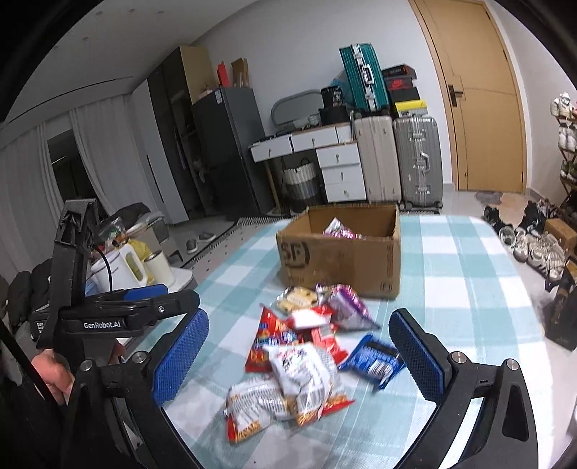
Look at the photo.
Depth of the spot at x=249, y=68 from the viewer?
185.9 cm.
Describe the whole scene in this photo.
A gripper with black and blue fingers reaches over a table with a pale blue and white checked cover, where several shiny, colourful packs lie in front of an open cardboard box. Behind the table are suitcases, a white desk with drawers, a dark cabinet and a wooden door. Shoes are lined up on the floor and on a rack at the right.
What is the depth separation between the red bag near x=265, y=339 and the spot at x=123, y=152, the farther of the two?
215.2 cm.
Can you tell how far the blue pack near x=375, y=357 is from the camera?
22.3 cm.
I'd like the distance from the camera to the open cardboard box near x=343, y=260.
32.6 cm.
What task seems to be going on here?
The gripper seems to be moving the packs between the table and the cardboard box.
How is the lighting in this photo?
Bright and fairly even indoor light
